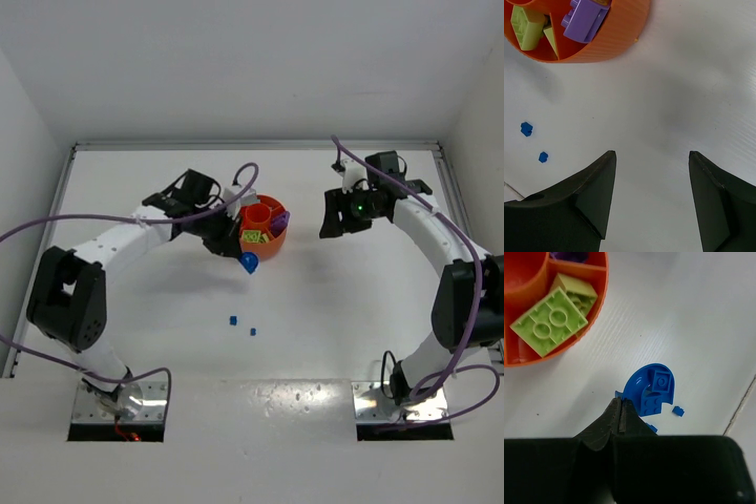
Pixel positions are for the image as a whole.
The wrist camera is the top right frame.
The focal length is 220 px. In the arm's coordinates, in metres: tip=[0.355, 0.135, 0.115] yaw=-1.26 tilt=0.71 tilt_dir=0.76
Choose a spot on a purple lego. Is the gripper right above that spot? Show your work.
Purple lego: pixel (585, 16)
Spot straight below the gripper: (690, 118)
Gap right in the image: about -0.054 m
Gap up in the image: about 0.095 m
Image right, in the arm's axes = (cos(yaw), sin(yaw)) = (cos(-1.26), sin(-1.26)) = (0.306, -0.952)
Image up, in the arm's axes = (-sin(yaw), cos(yaw)) = (0.952, 0.306)
Move = gap right * image right + gap up * image up = -0.054 * (0.306, -0.952) + 0.095 * (0.952, 0.306) = (0.074, 0.080) m
Target = tip + move = (0.355, 0.135) + (0.074, 0.080) = (0.429, 0.215) m
Length of the move = sqrt(0.074^2 + 0.080^2) = 0.109 m
Lined up (within 0.02 m)? 0.109 >= 0.02, so no
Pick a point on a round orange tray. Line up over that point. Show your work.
Round orange tray: pixel (616, 35)
Spot straight below the gripper: (690, 118)
Gap right in the image: about -0.058 m
Gap up in the image: about 0.089 m
Image right, in the arm's axes = (cos(yaw), sin(yaw)) = (cos(-1.26), sin(-1.26)) = (0.306, -0.952)
Image up, in the arm's axes = (-sin(yaw), cos(yaw)) = (0.952, 0.306)
Move = gap right * image right + gap up * image up = -0.058 * (0.306, -0.952) + 0.089 * (0.952, 0.306) = (0.067, 0.082) m
Target = tip + move = (0.355, 0.135) + (0.067, 0.082) = (0.422, 0.217) m
Length of the move = sqrt(0.067^2 + 0.082^2) = 0.106 m
Lined up before the move (within 0.02 m)? 0.106 >= 0.02, so no
